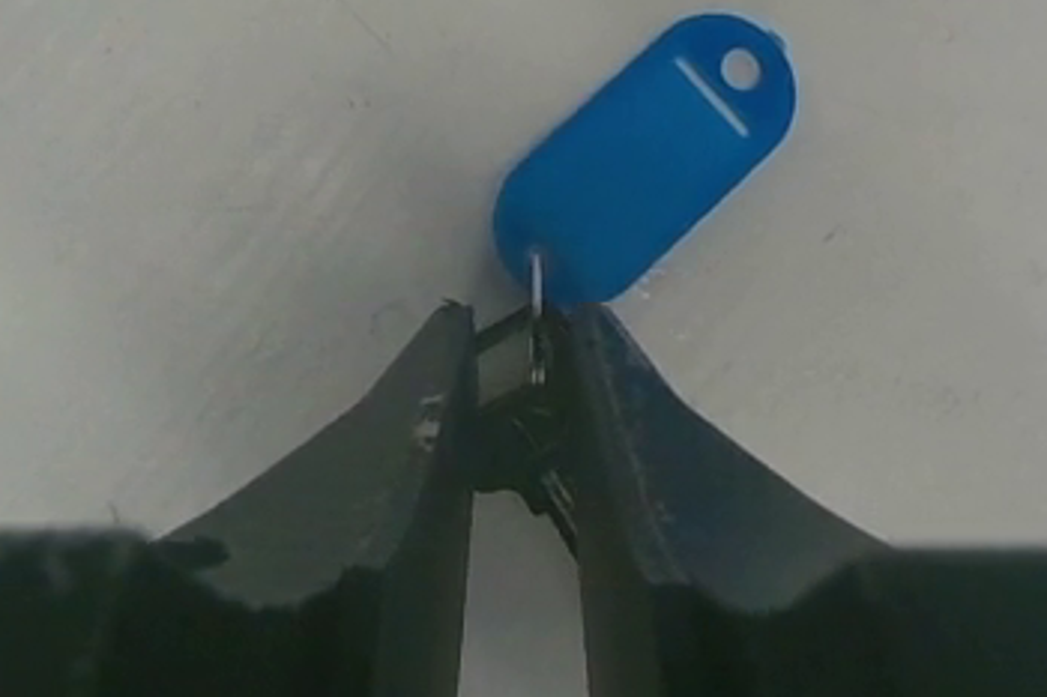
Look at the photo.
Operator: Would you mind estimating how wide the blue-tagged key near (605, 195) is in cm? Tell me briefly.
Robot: 2.1 cm, roughly.
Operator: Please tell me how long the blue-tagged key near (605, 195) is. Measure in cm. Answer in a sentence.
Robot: I'd guess 4.9 cm.
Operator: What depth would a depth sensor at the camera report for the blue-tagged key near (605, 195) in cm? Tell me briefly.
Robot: 15.4 cm from the camera.
